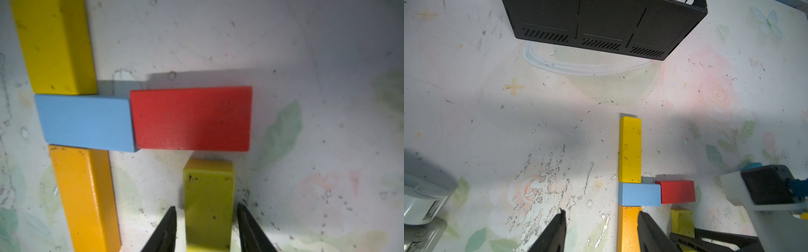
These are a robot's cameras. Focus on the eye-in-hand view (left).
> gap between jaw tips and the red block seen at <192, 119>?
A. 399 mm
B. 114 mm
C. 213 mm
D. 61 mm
D
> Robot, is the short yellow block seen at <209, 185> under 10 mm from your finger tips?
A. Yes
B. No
B
